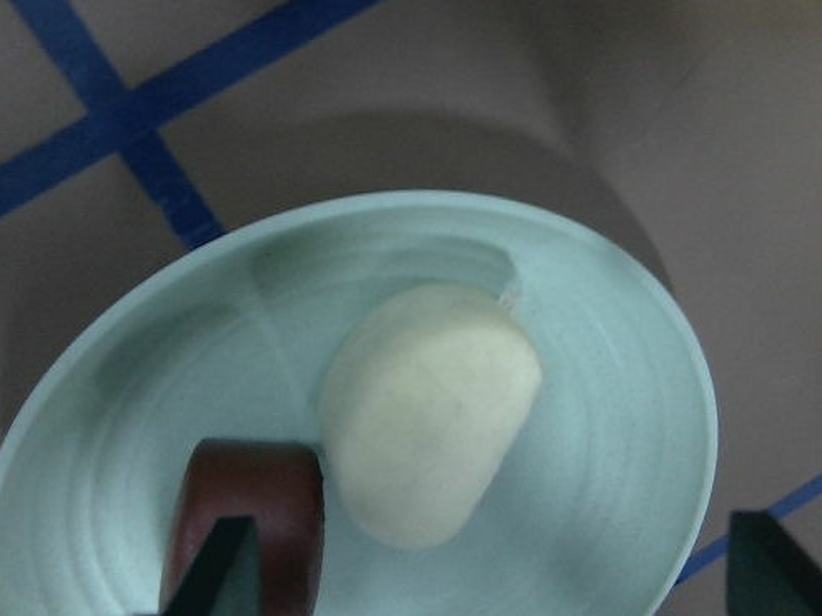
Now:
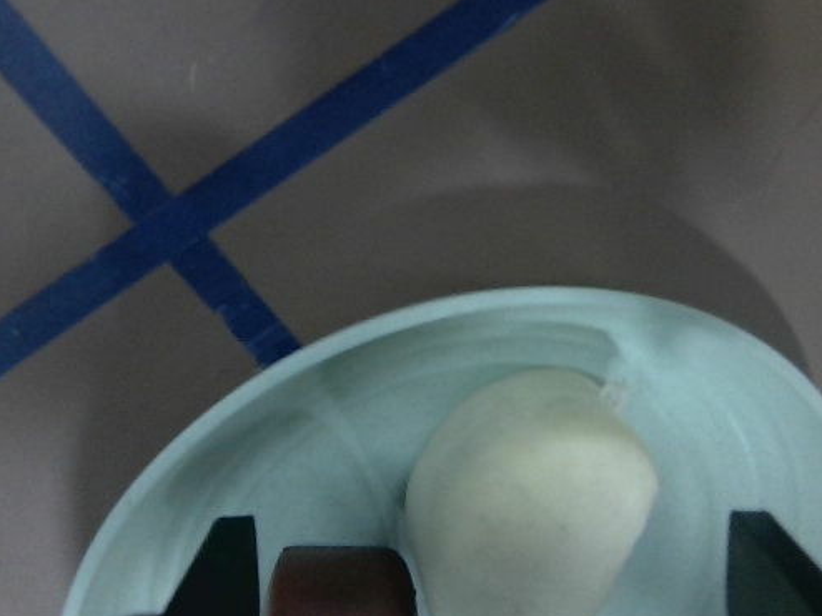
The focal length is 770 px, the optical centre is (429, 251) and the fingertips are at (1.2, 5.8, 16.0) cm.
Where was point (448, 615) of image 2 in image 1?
[353, 482]
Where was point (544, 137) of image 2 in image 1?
[461, 70]
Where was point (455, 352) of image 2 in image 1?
[372, 260]
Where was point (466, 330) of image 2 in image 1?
[384, 238]
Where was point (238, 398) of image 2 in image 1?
[174, 271]
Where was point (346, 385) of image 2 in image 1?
[273, 284]
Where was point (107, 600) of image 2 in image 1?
[30, 471]
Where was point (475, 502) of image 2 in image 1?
[384, 379]
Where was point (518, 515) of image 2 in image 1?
[420, 392]
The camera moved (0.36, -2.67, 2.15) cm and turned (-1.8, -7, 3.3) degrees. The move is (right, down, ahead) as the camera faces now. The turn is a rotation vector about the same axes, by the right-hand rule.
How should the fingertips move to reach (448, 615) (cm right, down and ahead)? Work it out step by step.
Same point in image 1: (353, 482)
Lens distortion: small
Corrected for the turn = (353, 482) rotated by (1.8, 7, -3.3) degrees = (460, 456)
Shift in y = 456 − 615 = -159 px
Pixels from centre = 456 − 251 = 205 px
Depth = (focal length × move down − pixels from centre × move ahead) / shift = (770 × (-2.67) − 205 × 2.15) / (-159) = (-2055.9 − 440.75) / (-159) = -2496.65 / (-159) = 15.7 cm
Right of the camera = (x − centre x) × depth / focal length = (448 − 429) × 15.7 / 770 = 0.4 cm
Down from the camera = (y − centre y) × depth / focal length = (615 − 251) × 15.7 / 770 = 7.4 cm
Offset = (right, down, depth) − fingertips = (0.4, 7.4, 15.7) − (1.2, 5.8, 16.0) = (-0.8, 1.6, -0.3) cm
Between the fingers? maybe
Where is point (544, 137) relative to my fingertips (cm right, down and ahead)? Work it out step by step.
Same point in image 1: (461, 70)
Lens distortion: small
Corrected for the turn = (461, 70) rotated by (1.8, 7, -3.3) degrees = (545, 38)
Shift in y = 38 − 137 = -99 px
Pixels from centre = 38 − 251 = -213 px
Depth = (focal length × move down − pixels from centre × move ahead) / shift = (770 × (-2.67) − (-213) × 2.15) / (-99) = (-2055.9 − (-457.95)) / (-99) = -1597.95 / (-99) = 16.1 cm
Right of the camera = (x − centre x) × depth / focal length = (544 − 429) × 16.1 / 770 = 2.4 cm
Down from the camera = (y − centre y) × depth / focal length = (137 − 251) × 16.1 / 770 = -2.4 cm
Offset = (right, down, depth) − fingertips = (2.4, -2.4, 16.1) − (1.2, 5.8, 16.0) = (1.2, -8.2, 0.1) cm
Between the fingers? no
